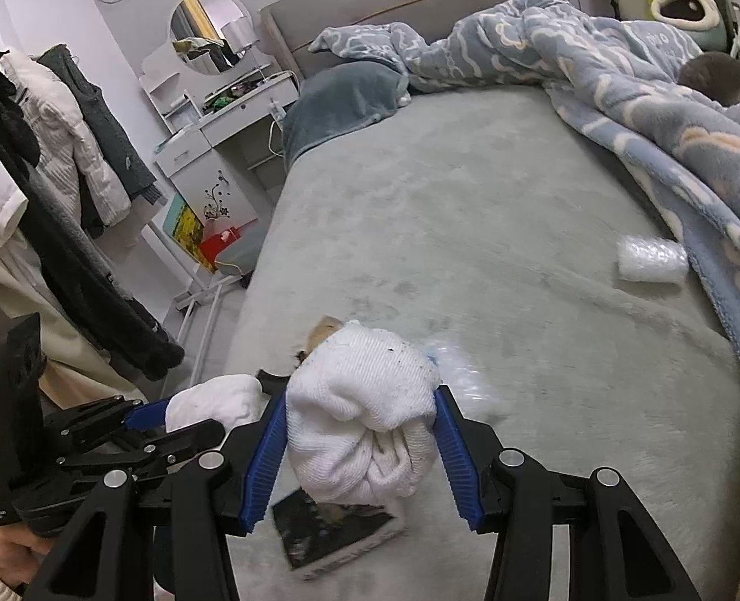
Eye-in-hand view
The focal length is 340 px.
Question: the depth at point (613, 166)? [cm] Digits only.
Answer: 30.7

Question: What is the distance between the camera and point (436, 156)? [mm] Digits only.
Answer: 494

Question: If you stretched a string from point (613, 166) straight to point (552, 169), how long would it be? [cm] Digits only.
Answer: 8.3

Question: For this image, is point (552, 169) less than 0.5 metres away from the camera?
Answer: yes

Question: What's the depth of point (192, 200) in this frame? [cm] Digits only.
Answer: 152.9

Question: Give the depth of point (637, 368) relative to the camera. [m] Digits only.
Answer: 0.166

